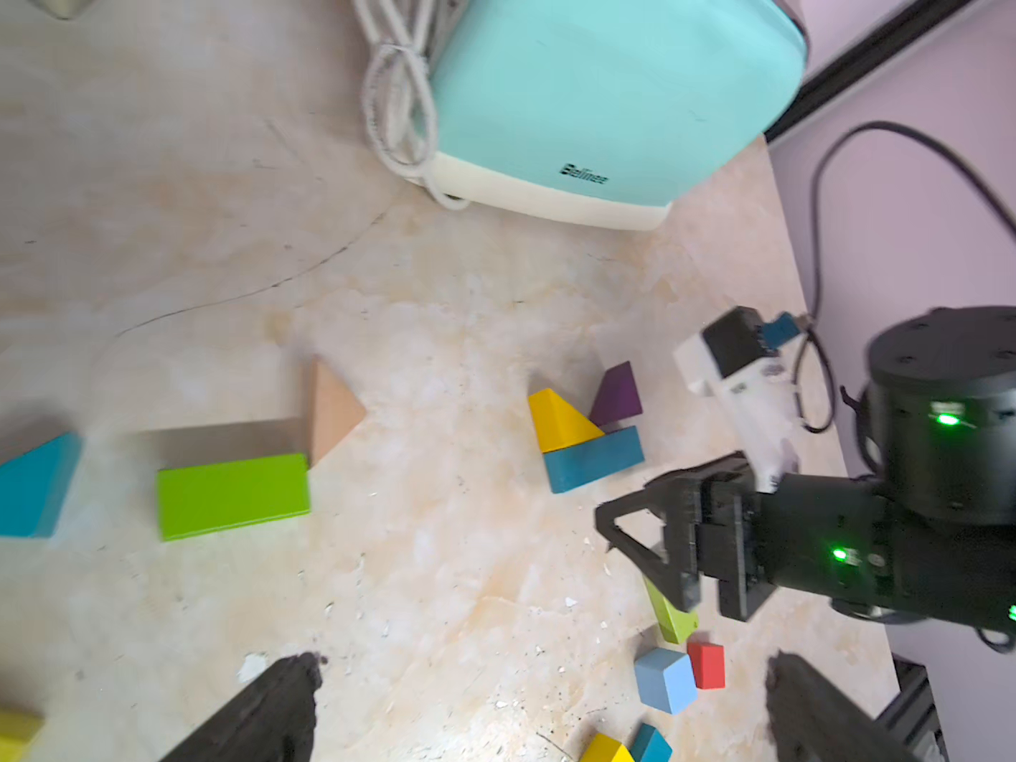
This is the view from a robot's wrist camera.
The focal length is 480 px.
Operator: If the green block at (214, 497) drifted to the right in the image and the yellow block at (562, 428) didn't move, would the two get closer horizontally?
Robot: Yes
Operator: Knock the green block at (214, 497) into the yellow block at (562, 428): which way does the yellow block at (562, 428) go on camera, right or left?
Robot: Right
